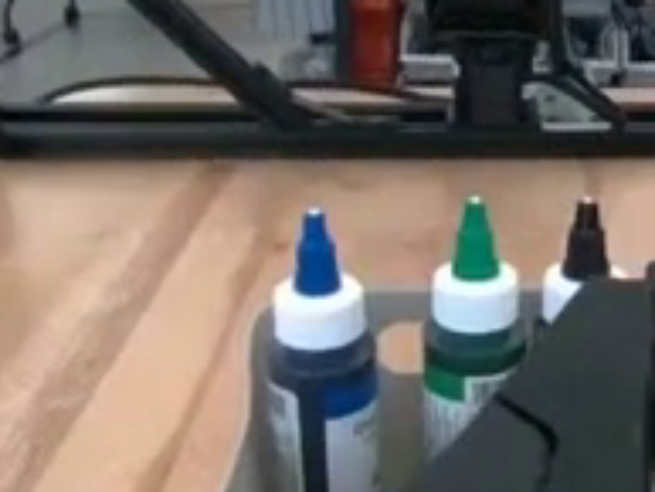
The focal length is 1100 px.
Identify the one closer to the camera: the point at column 164, row 439 or the point at column 208, row 178.
(A) the point at column 208, row 178
(B) the point at column 164, row 439
Answer:
(B) the point at column 164, row 439
closest to cam between the point at column 341, row 93 and the point at column 127, row 52?
(A) the point at column 341, row 93
(B) the point at column 127, row 52
Answer:
(A) the point at column 341, row 93
Looking at this photo, what's the depth of the point at column 184, row 252?
(A) 392 mm
(B) 1691 mm
(C) 638 mm
(D) 1038 mm
Answer:
(C) 638 mm
the point at column 632, row 371 or the point at column 15, row 432 nearer to camera
(A) the point at column 632, row 371
(B) the point at column 15, row 432
Answer:
(A) the point at column 632, row 371
Between the point at column 208, row 178 and the point at column 632, row 371, how far is it?
(A) 678 mm
(B) 335 mm
Answer:
(A) 678 mm
distance the point at column 184, row 252 and the point at column 341, row 93
(A) 269 mm
(B) 492 mm
Answer:
(A) 269 mm
